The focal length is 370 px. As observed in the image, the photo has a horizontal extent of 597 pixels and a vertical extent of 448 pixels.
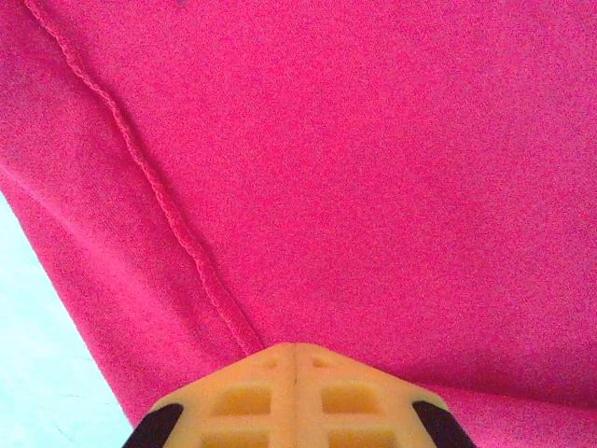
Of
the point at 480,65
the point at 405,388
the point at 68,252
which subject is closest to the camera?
the point at 405,388

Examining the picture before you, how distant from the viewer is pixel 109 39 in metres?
0.108

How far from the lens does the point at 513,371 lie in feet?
0.371

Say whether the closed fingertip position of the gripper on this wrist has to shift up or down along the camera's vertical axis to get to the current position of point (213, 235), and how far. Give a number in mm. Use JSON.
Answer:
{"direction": "up", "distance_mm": 32}

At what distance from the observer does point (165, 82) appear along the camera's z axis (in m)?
0.109

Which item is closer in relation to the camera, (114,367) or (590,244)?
(590,244)

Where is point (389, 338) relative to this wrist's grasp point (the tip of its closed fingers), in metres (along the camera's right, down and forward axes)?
(0.030, 0.001, 0.024)

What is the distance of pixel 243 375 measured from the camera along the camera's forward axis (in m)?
0.073

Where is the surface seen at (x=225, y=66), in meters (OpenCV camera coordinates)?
(-0.020, -0.046, 0.106)

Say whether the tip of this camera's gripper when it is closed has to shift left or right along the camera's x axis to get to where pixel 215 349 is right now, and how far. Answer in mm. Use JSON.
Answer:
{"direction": "left", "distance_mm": 26}

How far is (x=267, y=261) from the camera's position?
0.117 m

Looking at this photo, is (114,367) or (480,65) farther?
(114,367)

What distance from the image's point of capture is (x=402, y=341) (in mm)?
116

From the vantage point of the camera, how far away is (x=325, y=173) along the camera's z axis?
10.9 centimetres

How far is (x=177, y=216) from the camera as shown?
0.380 feet

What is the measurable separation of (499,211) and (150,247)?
106 millimetres

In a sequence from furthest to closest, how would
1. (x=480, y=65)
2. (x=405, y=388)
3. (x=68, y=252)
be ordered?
(x=68, y=252) > (x=480, y=65) > (x=405, y=388)

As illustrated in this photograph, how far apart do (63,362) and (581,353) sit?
0.175 m

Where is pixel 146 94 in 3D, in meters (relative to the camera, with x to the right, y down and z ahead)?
(-0.044, -0.040, 0.110)

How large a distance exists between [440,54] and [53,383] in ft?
0.567

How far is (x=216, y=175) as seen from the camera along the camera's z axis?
0.113m

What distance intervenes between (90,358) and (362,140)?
12.3 centimetres

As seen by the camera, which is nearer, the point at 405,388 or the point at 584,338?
the point at 405,388

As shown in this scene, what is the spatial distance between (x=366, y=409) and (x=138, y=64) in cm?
11.0

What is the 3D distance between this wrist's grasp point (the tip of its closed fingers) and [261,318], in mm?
30

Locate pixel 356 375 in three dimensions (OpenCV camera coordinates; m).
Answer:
(0.013, 0.030, 0.072)
